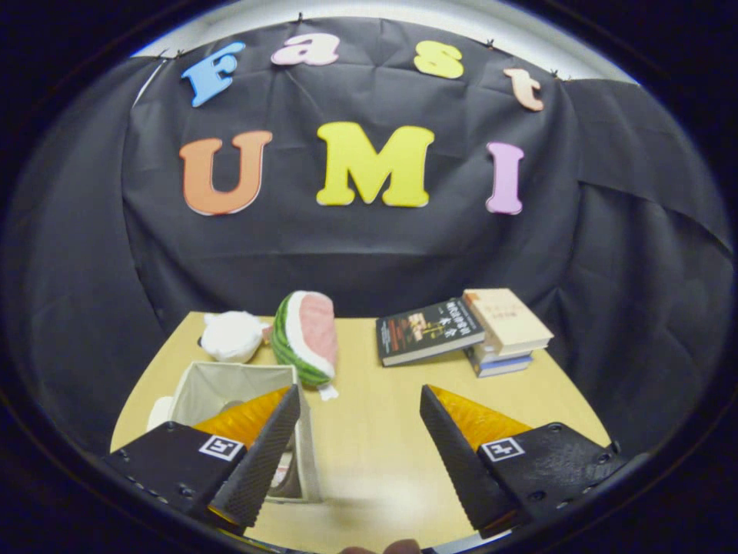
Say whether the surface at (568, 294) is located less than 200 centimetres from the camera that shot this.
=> yep
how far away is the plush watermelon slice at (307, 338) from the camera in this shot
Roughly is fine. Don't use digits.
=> forty-eight centimetres
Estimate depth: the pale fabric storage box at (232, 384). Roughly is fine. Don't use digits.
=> thirty-seven centimetres
